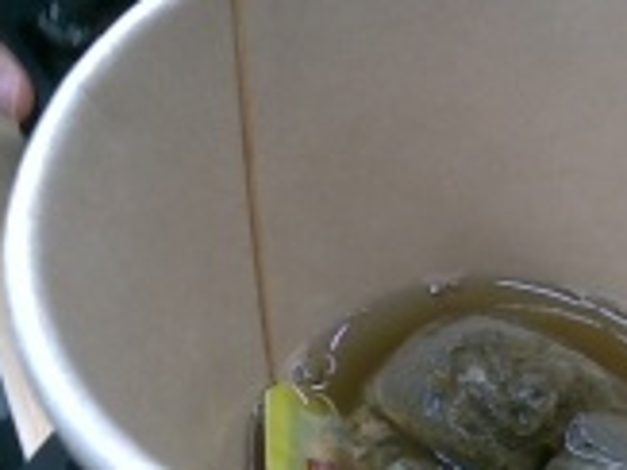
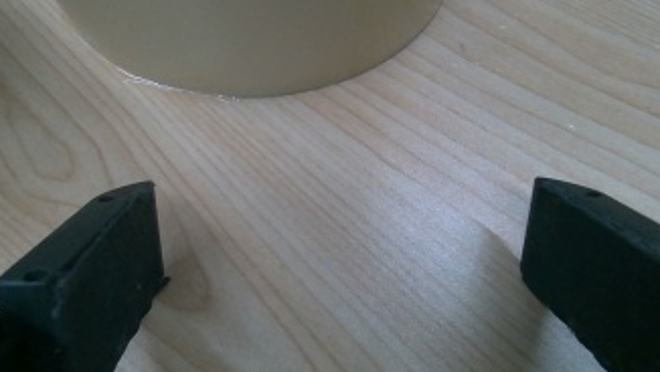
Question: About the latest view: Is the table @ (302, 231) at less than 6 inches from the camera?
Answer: Yes

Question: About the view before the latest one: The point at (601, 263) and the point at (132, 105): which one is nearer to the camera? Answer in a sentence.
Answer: The point at (132, 105) is nearer.

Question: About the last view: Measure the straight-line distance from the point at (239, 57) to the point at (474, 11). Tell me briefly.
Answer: Around 3.2 inches.

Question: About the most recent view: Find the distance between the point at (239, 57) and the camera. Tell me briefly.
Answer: Roughly 4.2 inches.

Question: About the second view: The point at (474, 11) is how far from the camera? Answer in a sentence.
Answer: That's 5.6 inches.

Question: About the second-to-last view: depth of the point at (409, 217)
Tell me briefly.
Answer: Maybe 4.7 inches.

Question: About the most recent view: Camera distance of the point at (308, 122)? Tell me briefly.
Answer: 4.7 inches, roughly.

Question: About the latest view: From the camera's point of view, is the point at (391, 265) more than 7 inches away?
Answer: No

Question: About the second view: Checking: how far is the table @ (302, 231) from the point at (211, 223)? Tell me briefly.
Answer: About 0.9 inches, straight-line.

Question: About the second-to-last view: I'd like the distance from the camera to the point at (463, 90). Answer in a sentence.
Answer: I'd say 4.0 inches.

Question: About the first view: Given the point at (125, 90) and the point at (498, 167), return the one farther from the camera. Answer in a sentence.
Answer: The point at (498, 167) lies farther out.

